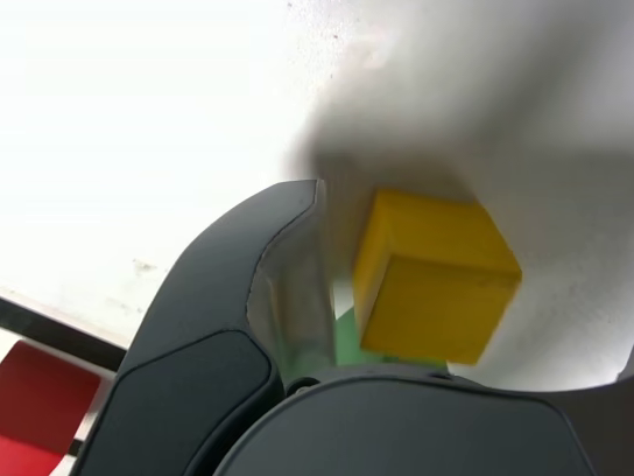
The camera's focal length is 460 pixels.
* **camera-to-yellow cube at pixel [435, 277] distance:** 13.0 cm
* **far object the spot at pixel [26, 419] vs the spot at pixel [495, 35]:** the spot at pixel [26, 419]
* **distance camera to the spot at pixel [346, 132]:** 14.7 cm
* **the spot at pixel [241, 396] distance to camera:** 6.6 cm
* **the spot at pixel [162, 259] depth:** 17.6 cm
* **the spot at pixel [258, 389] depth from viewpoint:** 6.7 cm
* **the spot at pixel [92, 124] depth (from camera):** 14.6 cm
